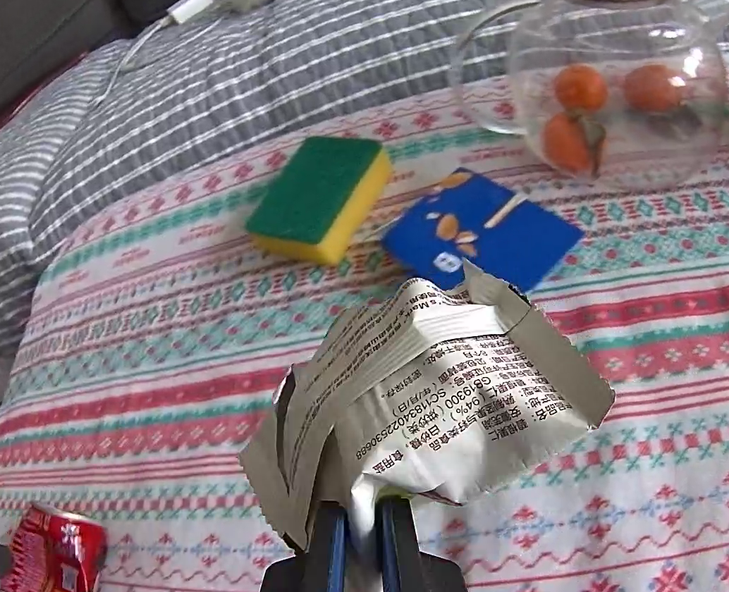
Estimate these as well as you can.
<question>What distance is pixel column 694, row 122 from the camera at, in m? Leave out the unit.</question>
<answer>0.225</answer>
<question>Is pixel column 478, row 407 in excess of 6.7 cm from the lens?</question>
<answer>yes</answer>
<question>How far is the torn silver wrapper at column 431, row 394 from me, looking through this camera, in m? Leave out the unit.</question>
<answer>0.108</answer>
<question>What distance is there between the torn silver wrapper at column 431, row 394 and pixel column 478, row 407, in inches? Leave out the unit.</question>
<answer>0.4</answer>
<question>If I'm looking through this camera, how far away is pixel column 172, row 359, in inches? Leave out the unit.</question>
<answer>11.7</answer>
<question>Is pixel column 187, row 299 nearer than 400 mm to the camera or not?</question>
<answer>yes</answer>
